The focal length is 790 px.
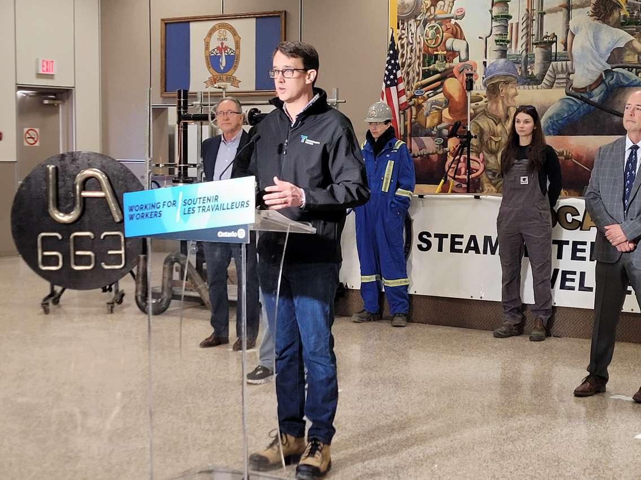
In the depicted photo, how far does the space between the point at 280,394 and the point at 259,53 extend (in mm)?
7823

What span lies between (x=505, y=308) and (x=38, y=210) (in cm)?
382

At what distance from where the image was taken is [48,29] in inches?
414

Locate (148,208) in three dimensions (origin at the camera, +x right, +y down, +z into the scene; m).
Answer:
(-0.48, -0.09, 2.21)

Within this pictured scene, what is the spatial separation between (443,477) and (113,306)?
13.0 ft

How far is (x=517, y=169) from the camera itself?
17.8 feet

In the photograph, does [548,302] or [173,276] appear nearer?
[173,276]

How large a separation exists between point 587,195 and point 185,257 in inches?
95.9

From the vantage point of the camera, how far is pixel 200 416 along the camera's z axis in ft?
8.09

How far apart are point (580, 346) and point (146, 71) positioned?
7599 mm

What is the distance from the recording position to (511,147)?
5492 millimetres

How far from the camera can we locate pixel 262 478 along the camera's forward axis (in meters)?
2.69

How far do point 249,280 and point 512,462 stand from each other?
137cm

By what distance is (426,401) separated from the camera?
12.8 ft

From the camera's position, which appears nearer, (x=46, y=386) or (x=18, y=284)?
(x=46, y=386)

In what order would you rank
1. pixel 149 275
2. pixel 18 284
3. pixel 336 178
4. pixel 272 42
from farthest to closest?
pixel 272 42
pixel 18 284
pixel 336 178
pixel 149 275

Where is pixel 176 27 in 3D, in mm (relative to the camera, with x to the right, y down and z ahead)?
(-1940, -2866, 10656)

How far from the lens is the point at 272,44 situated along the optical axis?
398 inches

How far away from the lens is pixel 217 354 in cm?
243

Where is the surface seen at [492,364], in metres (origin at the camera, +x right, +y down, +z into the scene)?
(1.02, 0.74, 4.72)

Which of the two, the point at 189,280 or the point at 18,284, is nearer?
the point at 189,280

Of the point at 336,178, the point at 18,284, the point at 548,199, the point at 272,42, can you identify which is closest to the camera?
the point at 336,178

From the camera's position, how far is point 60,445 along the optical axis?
3.24 meters
